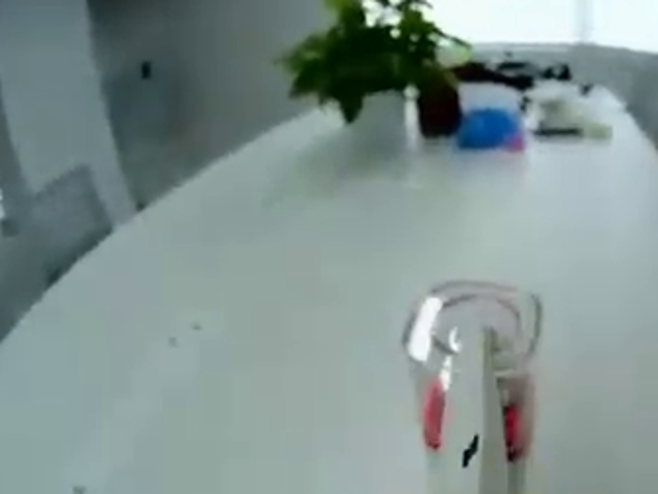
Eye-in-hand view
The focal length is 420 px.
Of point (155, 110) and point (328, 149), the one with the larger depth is point (155, 110).
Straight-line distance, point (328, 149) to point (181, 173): 2.264 meters.
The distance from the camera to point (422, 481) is 0.231 meters.
